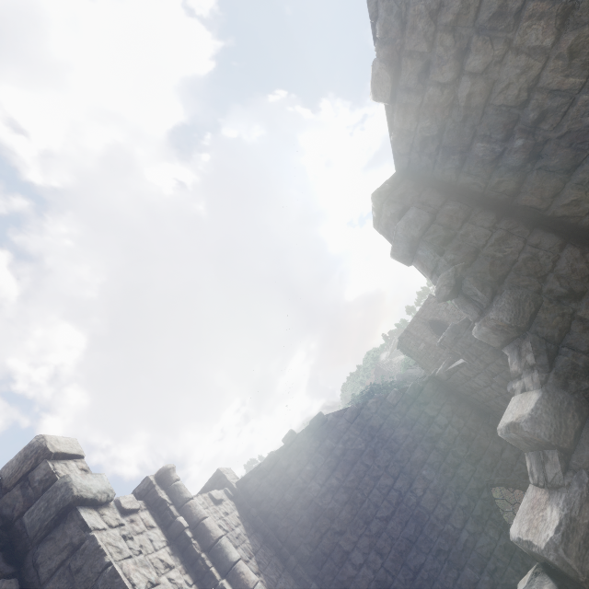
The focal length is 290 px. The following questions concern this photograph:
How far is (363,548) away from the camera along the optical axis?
10.2 meters

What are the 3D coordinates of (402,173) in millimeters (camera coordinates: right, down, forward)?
(2197, -2459, 5984)

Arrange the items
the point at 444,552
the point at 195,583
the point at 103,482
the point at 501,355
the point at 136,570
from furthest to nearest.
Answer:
the point at 444,552
the point at 501,355
the point at 195,583
the point at 103,482
the point at 136,570

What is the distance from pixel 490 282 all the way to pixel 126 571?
245 inches

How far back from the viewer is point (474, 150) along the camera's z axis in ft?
15.6

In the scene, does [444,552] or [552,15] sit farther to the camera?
[444,552]

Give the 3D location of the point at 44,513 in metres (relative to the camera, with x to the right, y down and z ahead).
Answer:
(-3.31, 2.90, 3.90)

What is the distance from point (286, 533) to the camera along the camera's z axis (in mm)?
10758

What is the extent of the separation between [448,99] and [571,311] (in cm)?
355

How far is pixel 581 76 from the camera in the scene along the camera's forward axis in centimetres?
341

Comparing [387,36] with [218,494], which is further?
[218,494]

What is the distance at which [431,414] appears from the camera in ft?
39.1

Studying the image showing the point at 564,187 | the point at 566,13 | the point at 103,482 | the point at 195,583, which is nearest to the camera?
the point at 566,13

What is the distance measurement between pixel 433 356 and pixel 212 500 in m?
25.3

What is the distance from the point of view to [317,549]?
34.0ft

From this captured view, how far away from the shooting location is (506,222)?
197 inches

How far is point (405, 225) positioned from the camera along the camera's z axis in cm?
525

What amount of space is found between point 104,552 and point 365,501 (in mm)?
9789

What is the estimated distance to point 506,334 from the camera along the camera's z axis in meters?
4.28

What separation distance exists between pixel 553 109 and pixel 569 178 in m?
1.01

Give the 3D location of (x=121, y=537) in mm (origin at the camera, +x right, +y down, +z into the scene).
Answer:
(-2415, 3393, 4121)

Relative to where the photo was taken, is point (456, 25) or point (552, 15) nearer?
point (552, 15)

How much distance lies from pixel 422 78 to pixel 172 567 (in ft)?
33.4
